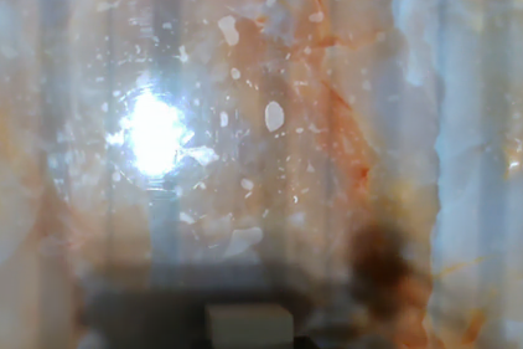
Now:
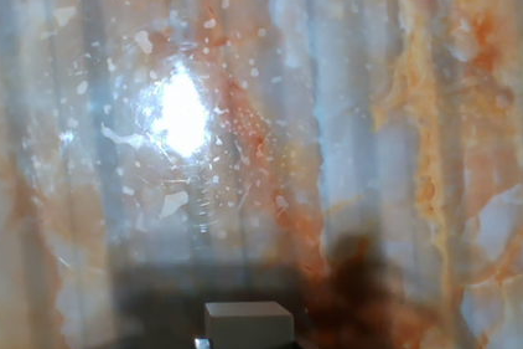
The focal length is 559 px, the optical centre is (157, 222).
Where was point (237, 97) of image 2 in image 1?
[340, 114]
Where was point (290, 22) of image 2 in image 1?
[417, 28]
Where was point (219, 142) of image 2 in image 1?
[311, 169]
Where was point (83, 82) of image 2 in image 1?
[145, 72]
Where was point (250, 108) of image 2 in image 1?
[356, 130]
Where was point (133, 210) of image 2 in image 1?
[189, 244]
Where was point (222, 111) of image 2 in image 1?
[319, 129]
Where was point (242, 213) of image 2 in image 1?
[329, 263]
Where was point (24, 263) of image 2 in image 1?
[40, 298]
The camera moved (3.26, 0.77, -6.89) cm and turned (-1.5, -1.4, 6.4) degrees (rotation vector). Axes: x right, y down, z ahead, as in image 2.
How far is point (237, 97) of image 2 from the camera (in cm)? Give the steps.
Match in image 1: (340, 114)
Lens distortion: small
Corrected for the turn = (340, 114) rotated by (1.5, 1.4, -6.4) degrees = (342, 77)
Shift in x = 342 - 237 = 105 px
Pixels from centre = 342 - 157 = 185 px
Depth = (focal length * move right - pixels from centre * move ahead) / shift = (559 * 3.26 - 185 * (-6.89)) / 105 = (1822.34 - (-1274.65)) / 105 = 3096.99 / 105 = 29.5 cm
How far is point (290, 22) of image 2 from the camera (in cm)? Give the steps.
Match in image 1: (417, 28)
Lens distortion: small
Corrected for the turn = (417, 28) rotated by (1.5, 1.4, -6.4) degrees = (412, -20)
Shift in x = 412 - 290 = 122 px
Pixels from centre = 412 - 157 = 255 px
Depth = (focal length * move right - pixels from centre * move ahead) / shift = (559 * 3.26 - 255 * (-6.89)) / 122 = (1822.34 - (-1756.95)) / 122 = 3579.29 / 122 = 29.3 cm
